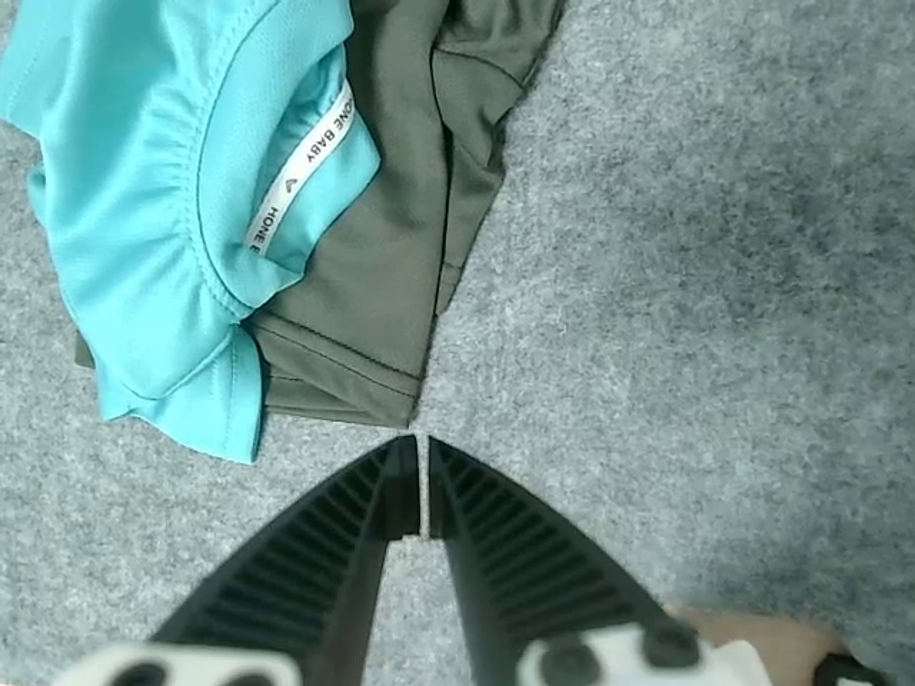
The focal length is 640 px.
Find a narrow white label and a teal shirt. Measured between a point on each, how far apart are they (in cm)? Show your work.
Narrow white label: at (329, 132), depth: about 21.2 cm
Teal shirt: at (182, 117), depth: about 19.6 cm
Gap in the image plane: about 4.1 cm
Depth gap = 21.2 - 19.6 = 1.6 cm
Total distance = sqrt(gap in the image plane^2 + depth gap^2) = sqrt(4.1^2 + 1.6^2) = 4.4 cm
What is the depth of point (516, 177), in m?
0.225
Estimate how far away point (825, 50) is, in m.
0.201
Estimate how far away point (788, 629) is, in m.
0.213
